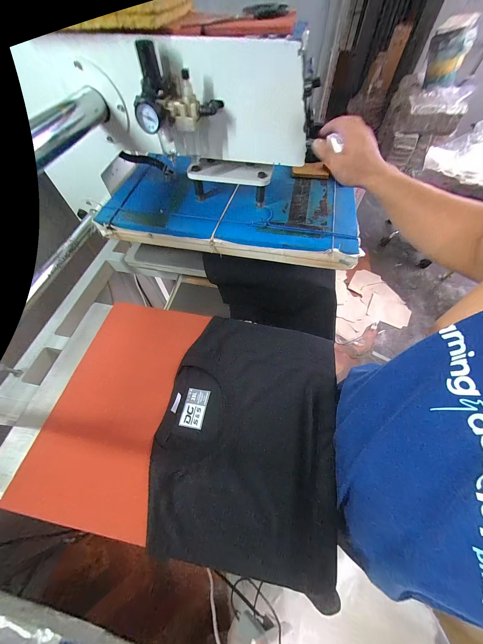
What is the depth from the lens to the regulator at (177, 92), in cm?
36.2
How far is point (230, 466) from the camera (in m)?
0.387
